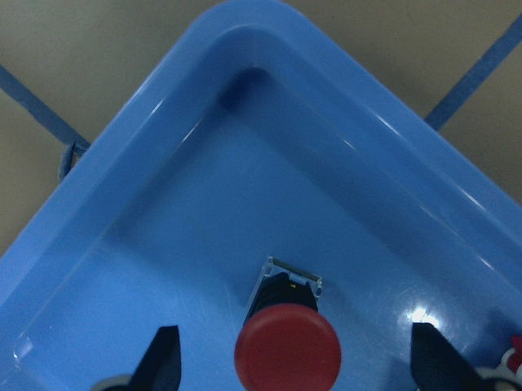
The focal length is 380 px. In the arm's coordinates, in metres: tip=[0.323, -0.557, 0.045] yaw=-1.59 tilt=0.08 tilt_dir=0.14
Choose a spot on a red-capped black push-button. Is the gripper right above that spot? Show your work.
Red-capped black push-button: pixel (288, 349)
Where the gripper would land: (292, 332)
Gap right in the picture: about -0.003 m
Gap up in the picture: about 0.003 m
Picture right, in the arm's axes = (cos(yaw), sin(yaw)) = (cos(-1.59), sin(-1.59)) = (-0.019, -1.000)
Picture up, in the arm's axes = (-sin(yaw), cos(yaw)) = (1.000, -0.019)
Move = gap right * picture right + gap up * picture up = -0.003 * (-0.019, -1.000) + 0.003 * (1.000, -0.019) = (0.003, 0.003) m
Target = tip + move = (0.323, -0.557) + (0.003, 0.003) = (0.326, -0.554) m
Length of the move = sqrt(0.003^2 + 0.003^2) = 0.004 m
Lined up (within 0.02 m)? 0.004 < 0.02, so yes
